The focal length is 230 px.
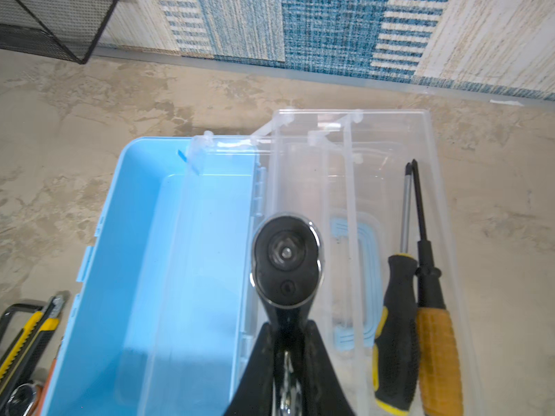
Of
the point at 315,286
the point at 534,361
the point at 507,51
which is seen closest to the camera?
the point at 315,286

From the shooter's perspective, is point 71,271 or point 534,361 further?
point 71,271

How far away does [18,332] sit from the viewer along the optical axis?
11.55 inches

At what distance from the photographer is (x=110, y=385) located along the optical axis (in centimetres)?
25.1

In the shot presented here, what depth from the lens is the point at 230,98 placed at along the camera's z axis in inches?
14.71

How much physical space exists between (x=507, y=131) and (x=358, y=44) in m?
0.236

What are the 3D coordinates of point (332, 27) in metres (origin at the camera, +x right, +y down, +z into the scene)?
(0.081, -0.245, 0.333)

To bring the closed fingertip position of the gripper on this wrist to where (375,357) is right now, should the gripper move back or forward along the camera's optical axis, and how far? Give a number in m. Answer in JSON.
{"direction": "forward", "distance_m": 0.043}

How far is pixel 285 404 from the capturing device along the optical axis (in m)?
0.083

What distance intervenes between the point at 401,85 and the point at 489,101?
4.84 inches

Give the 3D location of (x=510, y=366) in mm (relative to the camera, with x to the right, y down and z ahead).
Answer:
(233, 149, 225)

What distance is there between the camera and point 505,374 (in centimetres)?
22.3

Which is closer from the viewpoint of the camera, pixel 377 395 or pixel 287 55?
pixel 377 395

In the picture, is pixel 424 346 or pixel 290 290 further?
pixel 424 346

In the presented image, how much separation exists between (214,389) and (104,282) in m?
0.152

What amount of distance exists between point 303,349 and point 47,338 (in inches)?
13.73

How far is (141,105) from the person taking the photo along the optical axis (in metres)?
0.389

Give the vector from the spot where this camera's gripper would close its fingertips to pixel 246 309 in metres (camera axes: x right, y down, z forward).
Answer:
(-0.029, 0.032, 0.109)

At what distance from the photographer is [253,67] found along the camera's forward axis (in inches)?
16.09

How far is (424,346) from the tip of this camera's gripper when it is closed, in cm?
9.6

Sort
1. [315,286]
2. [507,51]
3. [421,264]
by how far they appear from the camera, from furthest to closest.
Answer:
1. [507,51]
2. [421,264]
3. [315,286]

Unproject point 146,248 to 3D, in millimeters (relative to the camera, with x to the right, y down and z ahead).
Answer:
(-164, 47, 303)

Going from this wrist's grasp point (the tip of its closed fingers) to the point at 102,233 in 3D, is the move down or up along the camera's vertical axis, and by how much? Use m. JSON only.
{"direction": "up", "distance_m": 0.026}

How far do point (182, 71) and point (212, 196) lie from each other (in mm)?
233

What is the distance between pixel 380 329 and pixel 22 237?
0.453 meters

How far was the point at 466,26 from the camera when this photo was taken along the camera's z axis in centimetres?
28.7

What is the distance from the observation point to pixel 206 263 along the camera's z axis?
292 mm
